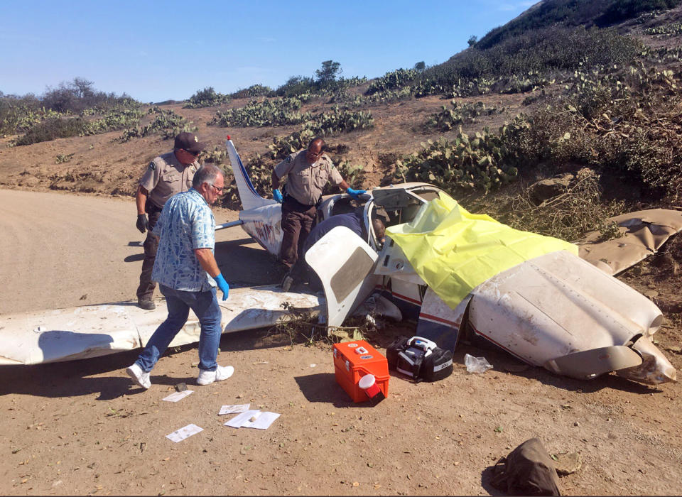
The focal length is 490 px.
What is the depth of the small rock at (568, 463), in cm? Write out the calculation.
Opposite edges: (554, 463), (582, 463)
Physical size ≈ 17.1 cm
Size in pixels = 582 − 554 = 28 px
Distance from the camera = focal length × physical size ÷ size in pixels = 490 × 17.1 ÷ 28 = 299.2 cm
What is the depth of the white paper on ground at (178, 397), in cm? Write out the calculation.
Opposite edges: (162, 399), (193, 391)
Physical size ≈ 27.6 cm
Size in pixels = √((193 − 162)² + (399 − 391)²) = 32 px
Distance from the camera = focal length × physical size ÷ size in pixels = 490 × 27.6 ÷ 32 = 422.6 cm
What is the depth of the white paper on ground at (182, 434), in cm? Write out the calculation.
Opposite edges: (170, 440), (199, 426)
Physical size ≈ 23.6 cm
Size in pixels = √((199 − 170)² + (440 − 426)²) = 32 px
Distance from the camera = focal length × physical size ÷ size in pixels = 490 × 23.6 ÷ 32 = 361.4 cm
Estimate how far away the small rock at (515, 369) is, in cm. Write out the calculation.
Opposite edges: (503, 368), (531, 367)
Physical size ≈ 25.1 cm
Size in pixels = √((531 − 503)² + (368 − 367)²) = 28 px
Distance from the camera = focal length × physical size ÷ size in pixels = 490 × 25.1 ÷ 28 = 439.2 cm
